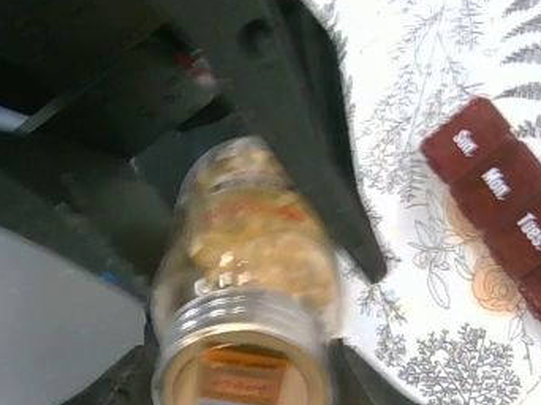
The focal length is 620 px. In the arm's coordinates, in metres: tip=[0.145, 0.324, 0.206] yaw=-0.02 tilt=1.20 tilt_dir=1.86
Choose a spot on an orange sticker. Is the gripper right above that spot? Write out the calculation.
Orange sticker: pixel (236, 377)
Spot straight below the gripper: (243, 357)
Offset right in the picture ≈ 0.008 m
Offset up in the picture ≈ -0.005 m
Picture right, in the arm's axes = (cos(yaw), sin(yaw)) = (cos(-0.02), sin(-0.02)) = (1.000, -0.020)
Picture up, in the arm's axes = (-sin(yaw), cos(yaw)) = (0.020, 1.000)
Move = offset right * picture right + offset up * picture up = 0.008 * (1.000, -0.020) + (-0.005) * (0.020, 1.000) = (0.008, -0.005) m
New position = tip + move = (0.145, 0.324) + (0.008, -0.005) = (0.153, 0.319) m
Distance to move = sqrt(0.008^2 + (-0.005)^2) = 0.009 m
Lined up (within 0.02 m)? 0.009 < 0.02, so yes
